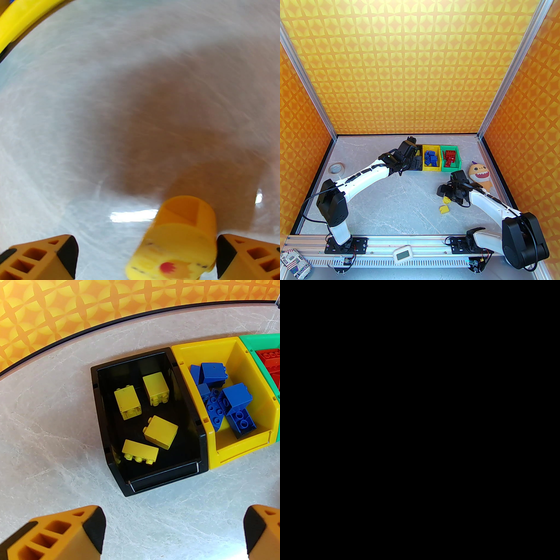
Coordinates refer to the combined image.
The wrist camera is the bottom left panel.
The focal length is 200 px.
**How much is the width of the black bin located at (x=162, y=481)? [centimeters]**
Close to 11.9 cm.

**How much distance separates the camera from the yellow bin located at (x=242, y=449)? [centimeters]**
That's 26.6 cm.

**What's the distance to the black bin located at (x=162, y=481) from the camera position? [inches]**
The camera is 9.9 in from the black bin located at (x=162, y=481).

